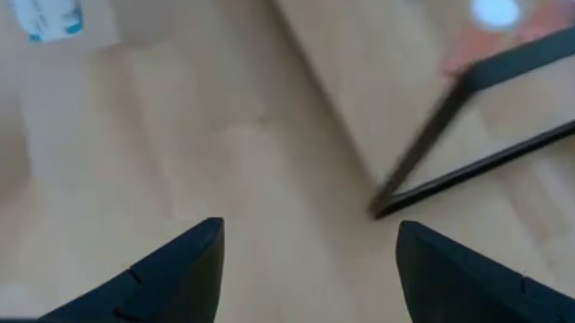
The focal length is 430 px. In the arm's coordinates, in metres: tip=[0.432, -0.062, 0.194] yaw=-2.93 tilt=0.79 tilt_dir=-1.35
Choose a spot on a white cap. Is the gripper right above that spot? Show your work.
White cap: at (495, 8)
Where the gripper would land: (295, 319)
Offset right in the image ≈ 0.121 m
Offset up in the image ≈ 0.163 m
Image right, in the arm's axes = (cos(yaw), sin(yaw)) = (cos(-2.93), sin(-2.93)) = (-0.978, -0.210)
Image up, in the arm's axes = (-sin(yaw), cos(yaw)) = (0.210, -0.978)
Move = offset right · image right + offset up · image up = 0.121 · (-0.978, -0.210) + 0.163 · (0.210, -0.978) = (-0.084, -0.185) m
Goal = tip + move = (0.432, -0.062) + (-0.084, -0.185) = (0.348, -0.247) m
Length of the move = √((-0.084)² + (-0.185)²) = 0.203 m
Lined up (within 0.02 m)? 0.203 ≥ 0.02, so no
